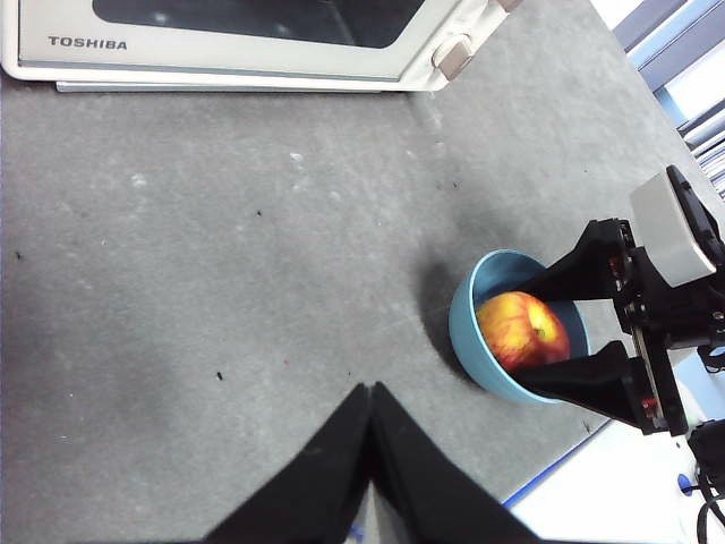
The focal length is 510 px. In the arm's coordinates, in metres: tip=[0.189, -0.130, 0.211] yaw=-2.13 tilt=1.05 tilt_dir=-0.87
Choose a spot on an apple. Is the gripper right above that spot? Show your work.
Apple: pixel (525, 334)
Spot straight below the gripper: (193, 526)
Gap right in the image ≈ 0.193 m
Gap up in the image ≈ 0.128 m
Image right, in the arm's axes = (cos(yaw), sin(yaw)) = (cos(-2.13), sin(-2.13)) = (-0.531, -0.848)
Image up, in the arm's axes = (-sin(yaw), cos(yaw)) = (0.848, -0.531)
Move = gap right * image right + gap up * image up = 0.193 * (-0.531, -0.848) + 0.128 * (0.848, -0.531) = (0.006, -0.232) m
New position = tip + move = (0.189, -0.130) + (0.006, -0.232) = (0.195, -0.362) m
Distance to move = sqrt(0.006^2 + (-0.232)^2) = 0.232 m
Lined up (within 0.02 m)? 0.232 >= 0.02, so no
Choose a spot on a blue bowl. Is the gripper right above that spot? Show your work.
Blue bowl: pixel (504, 269)
Spot straight below the gripper: (193, 526)
Gap right in the image ≈ 0.206 m
Gap up in the image ≈ 0.204 m
Image right, in the arm's axes = (cos(yaw), sin(yaw)) = (cos(-2.13), sin(-2.13)) = (-0.531, -0.848)
Image up, in the arm's axes = (-sin(yaw), cos(yaw)) = (0.848, -0.531)
Move = gap right * image right + gap up * image up = 0.206 * (-0.531, -0.848) + 0.204 * (0.848, -0.531) = (0.064, -0.283) m
New position = tip + move = (0.189, -0.130) + (0.064, -0.283) = (0.253, -0.413) m
Distance to move = sqrt(0.064^2 + (-0.283)^2) = 0.290 m
Lined up (within 0.02 m)? 0.290 >= 0.02, so no
